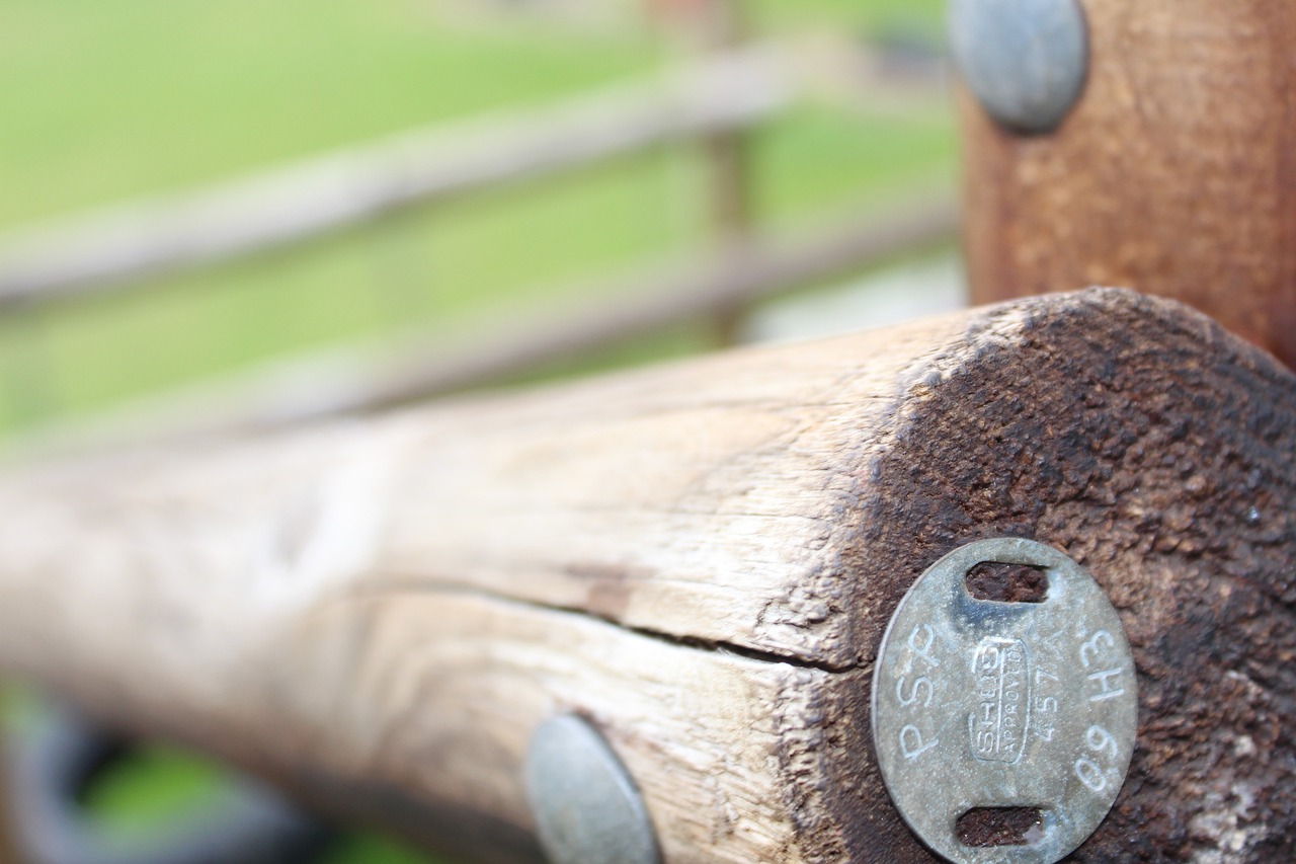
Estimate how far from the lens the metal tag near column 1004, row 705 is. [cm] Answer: approx. 25.6 cm
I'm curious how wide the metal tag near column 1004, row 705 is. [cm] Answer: approx. 3.2 cm
